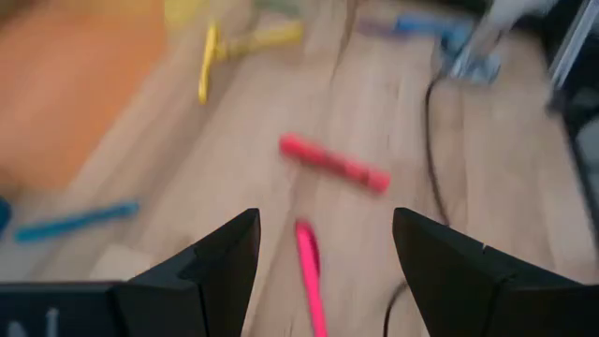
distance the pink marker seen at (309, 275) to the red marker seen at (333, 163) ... 115 millimetres.
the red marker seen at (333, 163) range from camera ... 315 millimetres.
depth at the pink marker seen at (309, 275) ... 261 millimetres.
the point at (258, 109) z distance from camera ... 353 millimetres.
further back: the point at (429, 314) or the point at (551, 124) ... The point at (551, 124).
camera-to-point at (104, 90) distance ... 332 millimetres.
